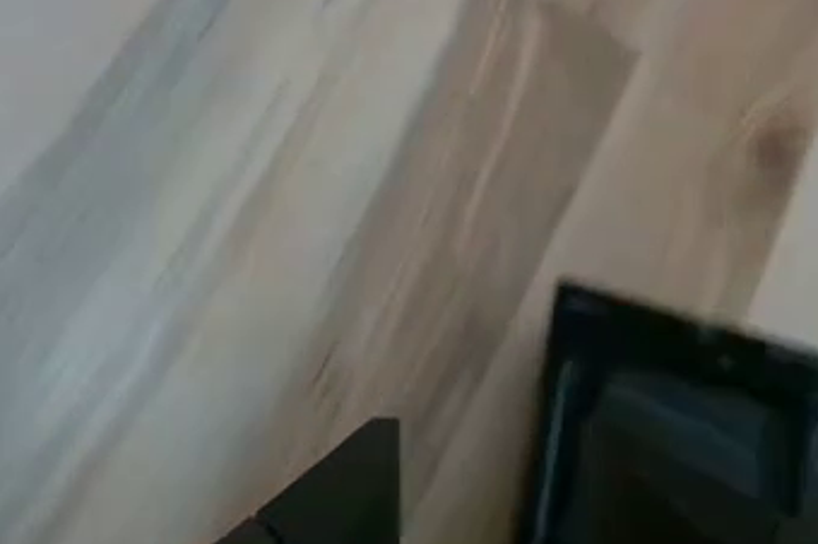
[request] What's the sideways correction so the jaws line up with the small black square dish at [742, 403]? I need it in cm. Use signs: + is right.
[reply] 4.8
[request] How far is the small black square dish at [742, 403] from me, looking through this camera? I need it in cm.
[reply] 14.2
